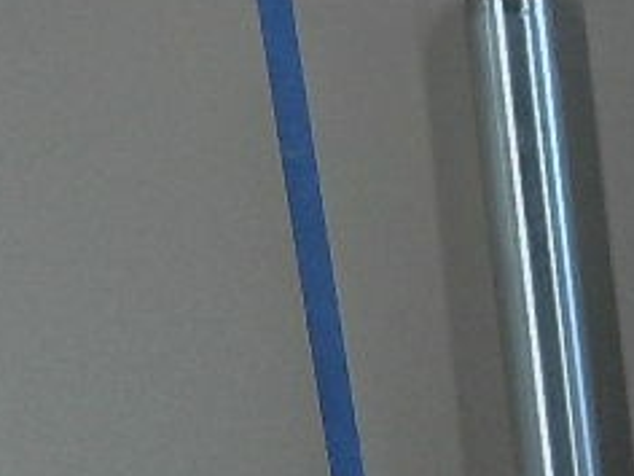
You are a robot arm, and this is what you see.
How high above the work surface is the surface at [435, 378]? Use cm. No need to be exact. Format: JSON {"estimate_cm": 0}
